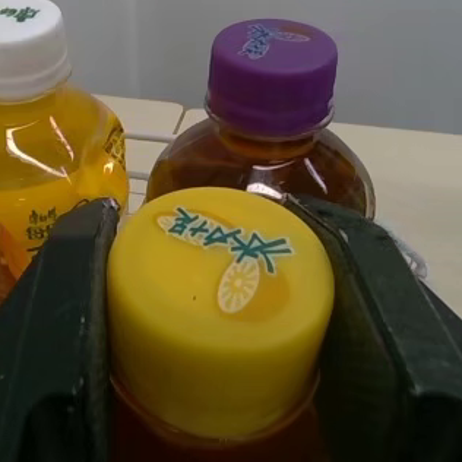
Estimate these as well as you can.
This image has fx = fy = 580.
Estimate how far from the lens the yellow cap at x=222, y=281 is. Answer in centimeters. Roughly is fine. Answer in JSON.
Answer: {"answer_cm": 7}
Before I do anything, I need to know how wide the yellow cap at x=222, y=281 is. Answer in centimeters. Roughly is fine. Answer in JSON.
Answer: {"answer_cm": 3}
